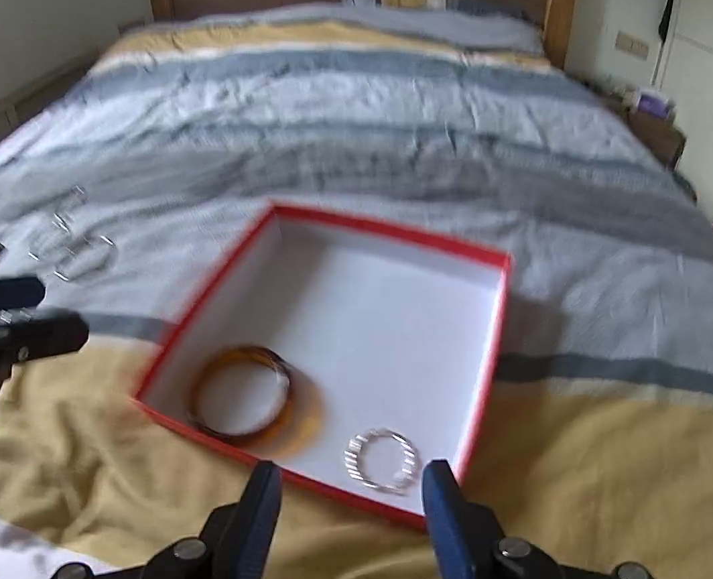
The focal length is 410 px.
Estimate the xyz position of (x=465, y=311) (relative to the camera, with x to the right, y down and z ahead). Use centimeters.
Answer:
(8.4, 1.5, 31.2)

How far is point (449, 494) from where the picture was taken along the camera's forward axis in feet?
0.292

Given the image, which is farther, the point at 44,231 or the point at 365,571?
the point at 44,231

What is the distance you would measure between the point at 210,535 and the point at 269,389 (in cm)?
20.0

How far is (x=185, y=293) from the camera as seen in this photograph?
0.336 m

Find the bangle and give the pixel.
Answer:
(251, 354)

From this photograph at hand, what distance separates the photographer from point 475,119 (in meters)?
0.652

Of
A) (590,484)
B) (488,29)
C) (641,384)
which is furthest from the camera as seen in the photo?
(488,29)

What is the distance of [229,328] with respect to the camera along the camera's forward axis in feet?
1.000

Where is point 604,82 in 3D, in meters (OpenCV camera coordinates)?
(1.131, -1.024, 1.493)

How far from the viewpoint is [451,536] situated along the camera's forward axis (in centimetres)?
7.4

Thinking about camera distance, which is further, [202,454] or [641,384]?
[641,384]

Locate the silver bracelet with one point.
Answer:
(352, 458)

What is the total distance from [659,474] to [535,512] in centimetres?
10.4

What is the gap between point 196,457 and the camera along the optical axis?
0.232 metres

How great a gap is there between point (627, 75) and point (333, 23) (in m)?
1.348

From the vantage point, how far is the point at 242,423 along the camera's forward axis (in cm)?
25.1

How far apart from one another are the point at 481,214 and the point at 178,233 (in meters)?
0.311

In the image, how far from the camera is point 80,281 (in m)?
0.352
